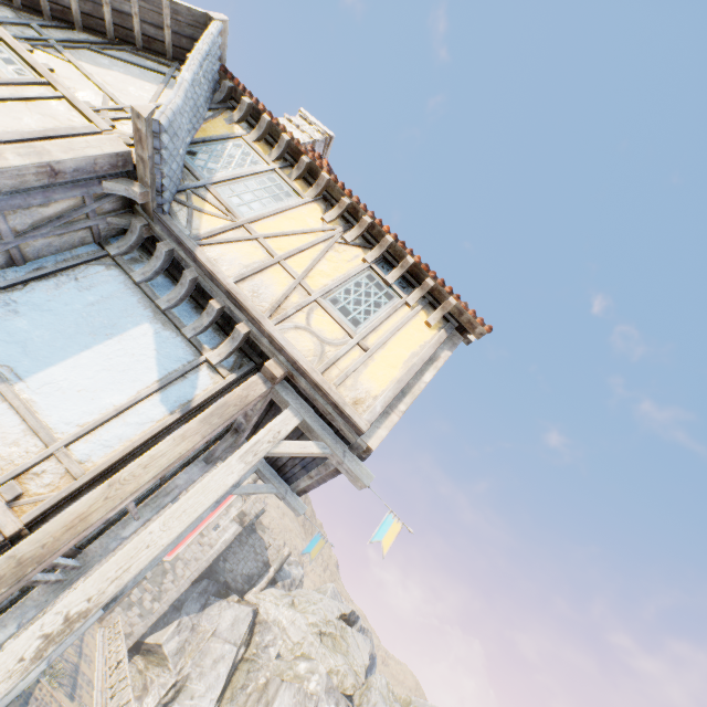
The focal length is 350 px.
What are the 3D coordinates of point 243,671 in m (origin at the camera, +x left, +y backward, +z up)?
(9.39, -30.20, -27.14)

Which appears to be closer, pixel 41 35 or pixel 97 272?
pixel 97 272

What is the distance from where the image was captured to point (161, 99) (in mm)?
5555

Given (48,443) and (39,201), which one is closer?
(48,443)

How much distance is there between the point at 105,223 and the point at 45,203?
0.71 m

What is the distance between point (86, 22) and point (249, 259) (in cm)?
496

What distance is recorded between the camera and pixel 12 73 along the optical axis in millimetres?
4320

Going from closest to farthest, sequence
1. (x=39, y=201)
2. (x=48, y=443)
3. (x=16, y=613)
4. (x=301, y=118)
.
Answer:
(x=48, y=443)
(x=39, y=201)
(x=16, y=613)
(x=301, y=118)

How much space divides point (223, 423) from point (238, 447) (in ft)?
9.57

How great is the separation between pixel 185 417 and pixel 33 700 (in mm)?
16852

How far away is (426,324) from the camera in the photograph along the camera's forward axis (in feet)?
19.7

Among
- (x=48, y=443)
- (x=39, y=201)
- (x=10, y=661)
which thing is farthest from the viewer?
(x=39, y=201)

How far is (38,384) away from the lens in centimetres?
373

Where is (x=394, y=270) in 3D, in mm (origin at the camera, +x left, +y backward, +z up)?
(-717, -6121, 1444)

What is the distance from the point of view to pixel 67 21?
5672 mm

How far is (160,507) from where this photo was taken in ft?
19.0

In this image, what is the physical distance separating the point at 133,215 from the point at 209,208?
99cm

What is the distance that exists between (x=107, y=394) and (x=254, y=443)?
5.61 feet

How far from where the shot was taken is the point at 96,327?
14.0 feet

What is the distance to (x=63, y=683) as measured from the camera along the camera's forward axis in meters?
14.6

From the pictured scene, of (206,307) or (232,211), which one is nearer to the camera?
(206,307)

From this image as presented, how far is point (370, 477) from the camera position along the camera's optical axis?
465 cm

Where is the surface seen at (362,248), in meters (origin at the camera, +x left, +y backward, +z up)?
(-0.17, -6.29, 1.88)
